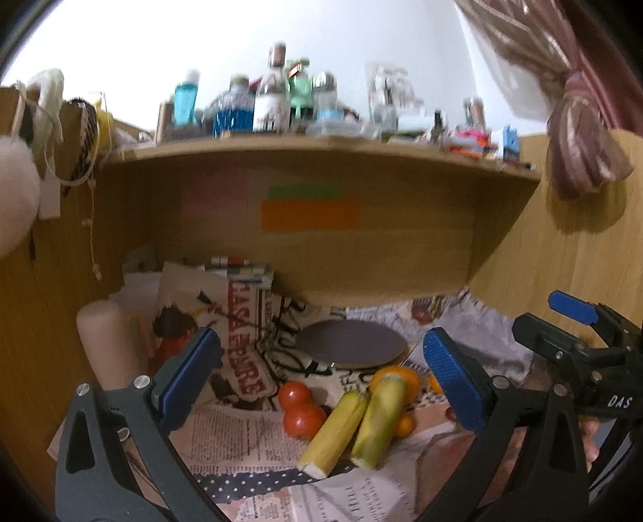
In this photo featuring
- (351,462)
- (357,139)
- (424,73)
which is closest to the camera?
(351,462)

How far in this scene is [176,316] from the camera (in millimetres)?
347

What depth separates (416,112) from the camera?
41.9 cm

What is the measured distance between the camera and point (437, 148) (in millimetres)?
286

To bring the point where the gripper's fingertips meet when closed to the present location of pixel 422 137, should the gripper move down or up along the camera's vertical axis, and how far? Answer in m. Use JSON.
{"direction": "up", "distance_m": 0.200}

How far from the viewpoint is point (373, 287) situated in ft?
1.832

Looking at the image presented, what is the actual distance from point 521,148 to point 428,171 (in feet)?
0.764

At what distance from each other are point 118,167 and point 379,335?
58.0 cm

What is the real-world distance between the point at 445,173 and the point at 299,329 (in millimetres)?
485

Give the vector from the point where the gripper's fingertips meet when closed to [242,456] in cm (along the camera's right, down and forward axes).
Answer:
(-8.3, 17.2, 5.6)

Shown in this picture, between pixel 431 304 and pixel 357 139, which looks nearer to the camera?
pixel 357 139

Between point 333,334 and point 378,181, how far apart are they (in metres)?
0.332

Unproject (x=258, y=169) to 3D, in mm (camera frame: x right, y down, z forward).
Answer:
(-127, -180, 463)

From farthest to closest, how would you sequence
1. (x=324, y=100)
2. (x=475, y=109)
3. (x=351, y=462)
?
(x=475, y=109) → (x=324, y=100) → (x=351, y=462)

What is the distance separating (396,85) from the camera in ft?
1.324

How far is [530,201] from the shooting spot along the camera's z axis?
35.2cm

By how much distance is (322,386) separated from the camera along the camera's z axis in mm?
330

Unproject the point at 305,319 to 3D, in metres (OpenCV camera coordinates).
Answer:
(-0.033, 0.123, 0.494)

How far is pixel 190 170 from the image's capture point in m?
0.439

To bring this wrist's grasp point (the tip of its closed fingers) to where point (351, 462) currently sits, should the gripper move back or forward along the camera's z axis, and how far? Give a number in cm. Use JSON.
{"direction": "forward", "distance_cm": 6.3}

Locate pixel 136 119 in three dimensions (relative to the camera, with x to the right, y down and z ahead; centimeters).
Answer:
(-44.1, -33.4, 39.3)

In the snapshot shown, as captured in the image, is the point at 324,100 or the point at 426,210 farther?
the point at 426,210

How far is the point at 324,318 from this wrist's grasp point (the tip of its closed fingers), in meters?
0.402

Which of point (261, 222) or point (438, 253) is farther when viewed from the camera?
point (438, 253)

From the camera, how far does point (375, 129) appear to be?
0.270 metres

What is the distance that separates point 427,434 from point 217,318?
364 millimetres

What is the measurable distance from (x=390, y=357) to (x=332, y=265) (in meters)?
0.241
